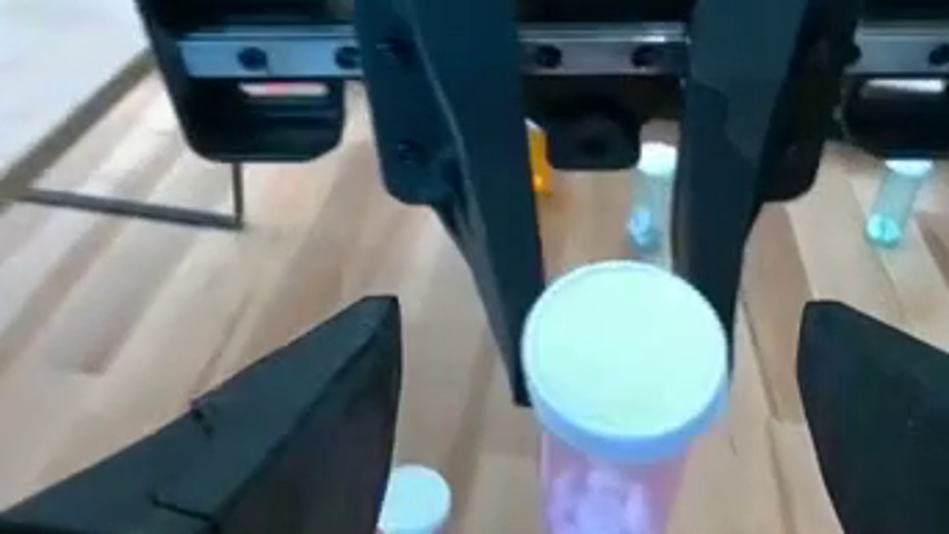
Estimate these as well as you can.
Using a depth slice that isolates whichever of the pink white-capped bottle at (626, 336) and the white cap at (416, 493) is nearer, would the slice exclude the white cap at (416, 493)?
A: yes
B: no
A
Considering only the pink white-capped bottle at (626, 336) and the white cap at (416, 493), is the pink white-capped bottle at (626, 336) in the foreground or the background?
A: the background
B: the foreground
B
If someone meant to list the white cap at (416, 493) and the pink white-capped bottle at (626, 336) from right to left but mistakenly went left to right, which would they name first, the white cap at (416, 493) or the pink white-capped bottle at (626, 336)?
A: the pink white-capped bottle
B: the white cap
B
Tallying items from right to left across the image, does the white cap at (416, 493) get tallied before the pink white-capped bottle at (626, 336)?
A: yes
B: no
B
